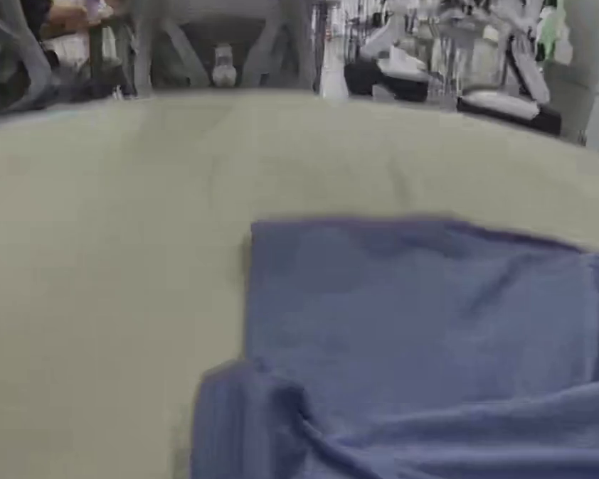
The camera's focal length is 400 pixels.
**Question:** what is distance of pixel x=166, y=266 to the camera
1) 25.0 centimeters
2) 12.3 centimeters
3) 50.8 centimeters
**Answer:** 1) 25.0 centimeters

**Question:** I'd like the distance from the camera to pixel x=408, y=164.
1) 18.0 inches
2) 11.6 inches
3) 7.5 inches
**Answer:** 1) 18.0 inches

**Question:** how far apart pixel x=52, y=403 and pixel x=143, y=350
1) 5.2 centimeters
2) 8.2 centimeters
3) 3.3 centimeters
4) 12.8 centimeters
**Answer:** 1) 5.2 centimeters

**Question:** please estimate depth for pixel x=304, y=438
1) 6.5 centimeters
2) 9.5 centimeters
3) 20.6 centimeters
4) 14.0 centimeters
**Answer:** 4) 14.0 centimeters

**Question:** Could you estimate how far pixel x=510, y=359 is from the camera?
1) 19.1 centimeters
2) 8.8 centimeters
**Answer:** 1) 19.1 centimeters

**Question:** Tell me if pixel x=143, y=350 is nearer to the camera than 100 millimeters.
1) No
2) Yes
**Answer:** 1) No

